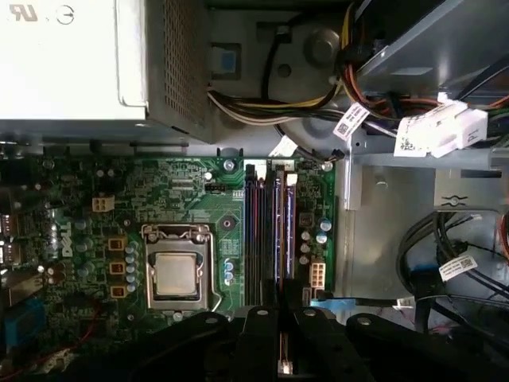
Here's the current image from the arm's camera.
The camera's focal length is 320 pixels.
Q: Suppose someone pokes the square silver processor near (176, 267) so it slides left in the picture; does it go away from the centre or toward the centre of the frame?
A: away from the centre
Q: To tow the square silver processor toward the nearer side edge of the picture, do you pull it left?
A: yes
